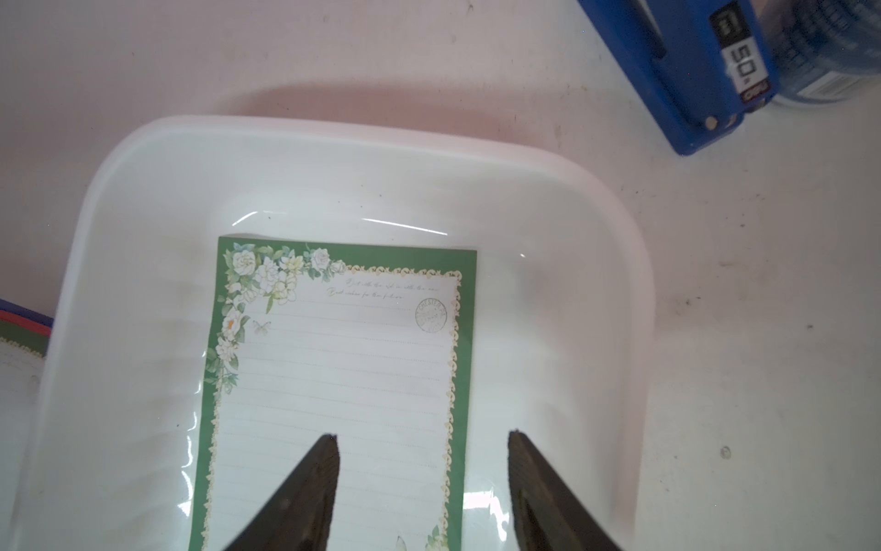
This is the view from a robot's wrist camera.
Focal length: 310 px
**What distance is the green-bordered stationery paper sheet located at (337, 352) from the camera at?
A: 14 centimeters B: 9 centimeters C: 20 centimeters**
C

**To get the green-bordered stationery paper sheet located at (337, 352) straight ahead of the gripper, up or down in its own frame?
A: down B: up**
A

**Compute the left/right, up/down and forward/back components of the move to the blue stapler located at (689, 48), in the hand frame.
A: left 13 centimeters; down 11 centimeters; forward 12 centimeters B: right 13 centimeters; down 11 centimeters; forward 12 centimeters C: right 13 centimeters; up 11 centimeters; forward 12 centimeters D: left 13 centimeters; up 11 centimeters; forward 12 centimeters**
C

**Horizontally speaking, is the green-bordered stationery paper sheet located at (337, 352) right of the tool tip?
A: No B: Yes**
A

